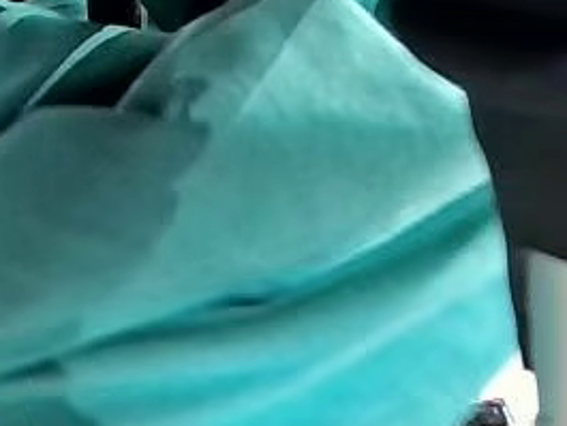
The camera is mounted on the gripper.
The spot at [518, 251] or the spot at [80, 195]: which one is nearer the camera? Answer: The spot at [518, 251] is in front.
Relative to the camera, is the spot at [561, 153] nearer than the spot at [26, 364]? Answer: Yes
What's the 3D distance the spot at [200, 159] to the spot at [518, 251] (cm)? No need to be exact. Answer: Around 7 cm, point to point.
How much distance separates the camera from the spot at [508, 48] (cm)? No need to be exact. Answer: Roughly 7 cm from the viewpoint.
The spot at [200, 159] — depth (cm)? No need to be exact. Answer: 14 cm or so.
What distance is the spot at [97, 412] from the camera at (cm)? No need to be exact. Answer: Depth: 16 cm.
